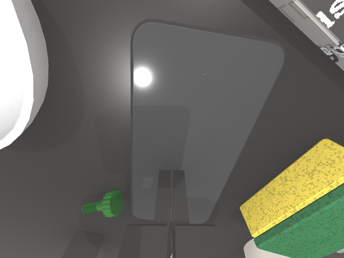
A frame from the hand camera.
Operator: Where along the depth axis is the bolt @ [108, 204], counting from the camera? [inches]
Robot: About 4.0 in from the camera.
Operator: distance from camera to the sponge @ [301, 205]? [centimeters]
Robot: It's about 8.5 cm away.
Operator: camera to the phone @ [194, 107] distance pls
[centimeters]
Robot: Its depth is about 7.2 cm.
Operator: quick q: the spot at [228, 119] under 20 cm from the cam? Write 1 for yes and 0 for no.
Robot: 1
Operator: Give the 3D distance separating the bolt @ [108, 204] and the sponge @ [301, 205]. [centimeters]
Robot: About 13.2 cm apart.
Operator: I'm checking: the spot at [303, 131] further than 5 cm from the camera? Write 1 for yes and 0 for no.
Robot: 1
